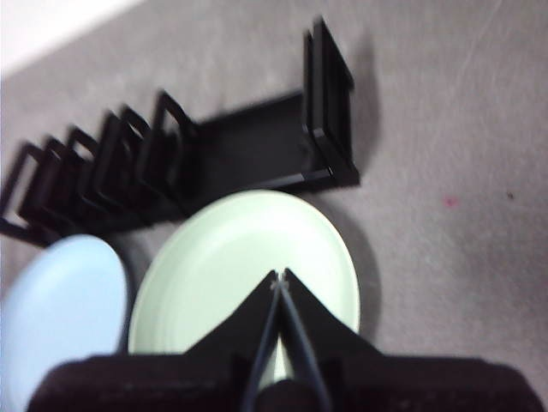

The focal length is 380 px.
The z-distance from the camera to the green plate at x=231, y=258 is 35.1cm.
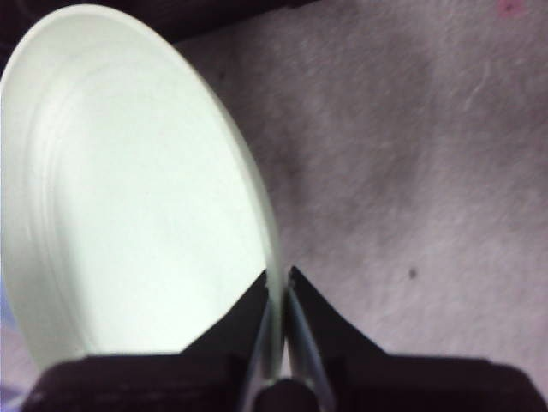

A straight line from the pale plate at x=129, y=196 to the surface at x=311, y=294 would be 12.6cm long.
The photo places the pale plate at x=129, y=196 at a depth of 19.6cm.
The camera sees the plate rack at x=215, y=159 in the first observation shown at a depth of 41.2cm.
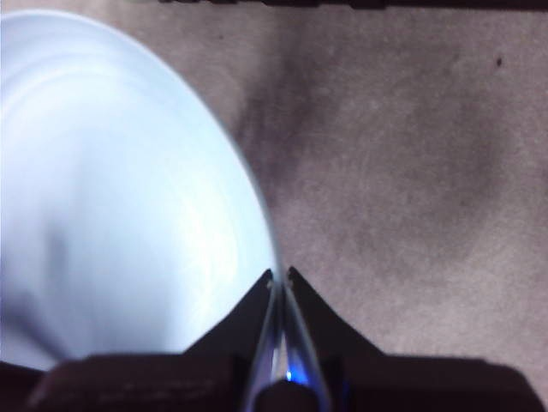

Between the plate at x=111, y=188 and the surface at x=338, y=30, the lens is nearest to the plate at x=111, y=188.
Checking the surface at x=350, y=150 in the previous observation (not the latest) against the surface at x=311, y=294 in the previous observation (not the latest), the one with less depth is the surface at x=311, y=294 in the previous observation (not the latest).
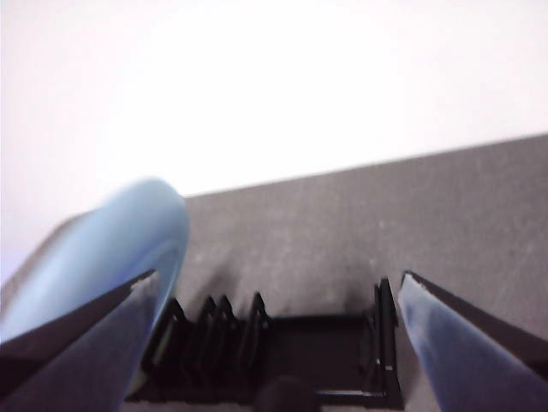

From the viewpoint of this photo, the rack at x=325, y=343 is 50.9cm away.
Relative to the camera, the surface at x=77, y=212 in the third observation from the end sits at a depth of 22.1cm.
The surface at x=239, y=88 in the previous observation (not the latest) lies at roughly 32.4cm from the camera.
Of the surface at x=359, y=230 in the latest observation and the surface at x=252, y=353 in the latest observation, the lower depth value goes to the surface at x=252, y=353 in the latest observation.
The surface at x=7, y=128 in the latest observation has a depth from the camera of 93.1cm.
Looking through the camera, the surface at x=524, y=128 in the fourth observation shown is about 73.1cm away.
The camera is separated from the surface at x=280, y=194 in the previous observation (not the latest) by 30.2cm.
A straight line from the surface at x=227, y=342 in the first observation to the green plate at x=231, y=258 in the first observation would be 27.1cm long.
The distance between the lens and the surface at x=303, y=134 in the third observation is 29.4cm.
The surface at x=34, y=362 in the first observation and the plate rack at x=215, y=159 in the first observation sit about 28.6cm from each other.
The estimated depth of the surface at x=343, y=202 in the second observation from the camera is 22.3cm.
